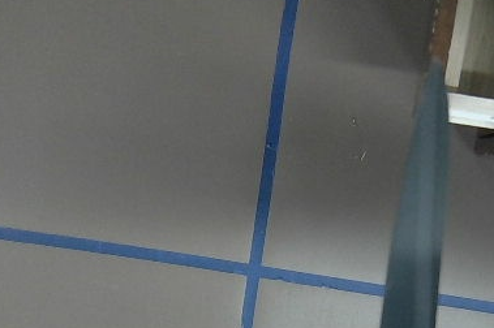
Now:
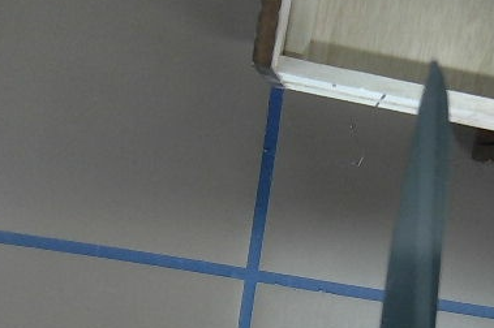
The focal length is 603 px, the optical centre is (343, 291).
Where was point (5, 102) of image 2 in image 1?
[6, 98]
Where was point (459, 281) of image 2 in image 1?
[463, 276]
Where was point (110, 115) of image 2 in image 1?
[111, 110]
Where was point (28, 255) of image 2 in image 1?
[29, 252]
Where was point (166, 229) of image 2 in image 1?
[168, 225]
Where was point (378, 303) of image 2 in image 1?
[380, 301]
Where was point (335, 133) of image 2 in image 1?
[337, 128]
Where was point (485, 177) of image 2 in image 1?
[488, 172]
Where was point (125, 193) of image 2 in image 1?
[127, 189]
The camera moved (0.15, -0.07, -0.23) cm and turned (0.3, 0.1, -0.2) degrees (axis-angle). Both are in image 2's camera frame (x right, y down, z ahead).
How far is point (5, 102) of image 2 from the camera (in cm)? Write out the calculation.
Match in image 1: (6, 98)
Lens distortion: small
With the camera's turn undone = (6, 98) rotated by (-0.3, -0.1, 0.2) degrees = (6, 100)
Disparity in y = 100 - 102 = -2 px, too small to triangulate
Depth by eye ≈ 44.7 cm
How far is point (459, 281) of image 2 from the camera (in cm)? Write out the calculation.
Match in image 1: (463, 276)
Lens distortion: small
With the camera's turn undone = (463, 276) rotated by (-0.3, -0.1, 0.2) degrees = (462, 280)
Disparity in x = 462 - 459 = 3 px, too small to triangulate
Depth by eye ≈ 50.9 cm
